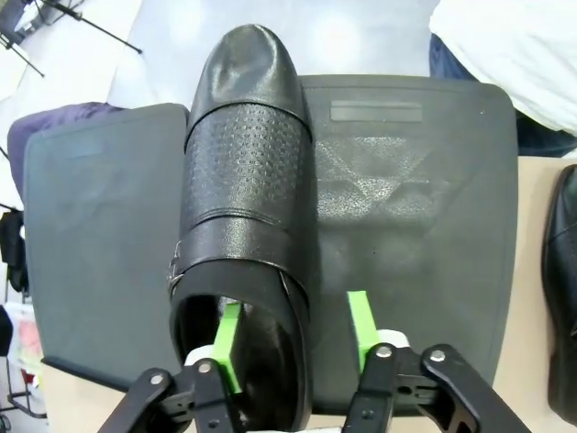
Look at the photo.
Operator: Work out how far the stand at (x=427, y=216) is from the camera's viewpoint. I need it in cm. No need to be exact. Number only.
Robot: 21
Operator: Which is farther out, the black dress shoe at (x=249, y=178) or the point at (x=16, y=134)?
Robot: point at (x=16, y=134)
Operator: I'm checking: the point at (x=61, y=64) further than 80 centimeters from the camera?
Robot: Yes.
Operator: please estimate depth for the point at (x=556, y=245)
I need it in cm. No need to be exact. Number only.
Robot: 25
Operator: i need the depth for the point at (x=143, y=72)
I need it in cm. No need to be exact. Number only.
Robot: 152
